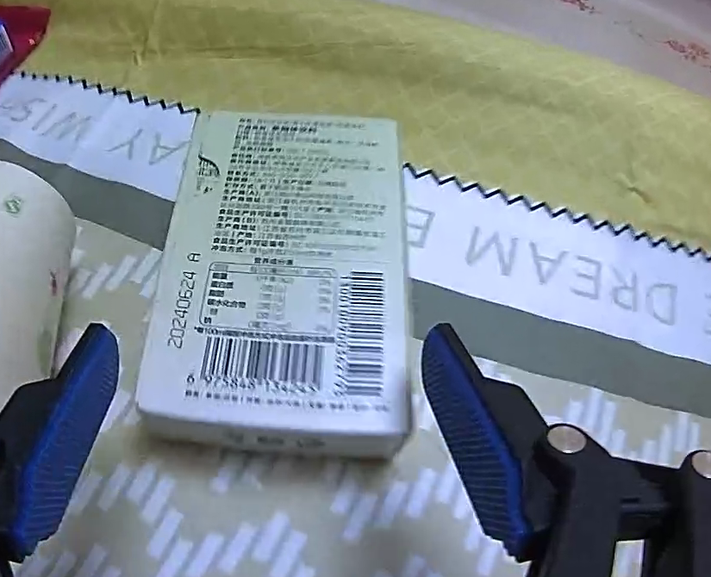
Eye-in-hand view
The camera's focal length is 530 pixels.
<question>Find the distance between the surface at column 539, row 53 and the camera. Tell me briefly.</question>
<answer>The surface at column 539, row 53 sits about 23.2 centimetres away.</answer>
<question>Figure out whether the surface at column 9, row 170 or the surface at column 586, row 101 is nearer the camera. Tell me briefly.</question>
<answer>I'd say the surface at column 9, row 170.</answer>
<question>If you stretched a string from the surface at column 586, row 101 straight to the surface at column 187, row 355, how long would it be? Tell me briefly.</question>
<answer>Looks like 20.5 centimetres.</answer>
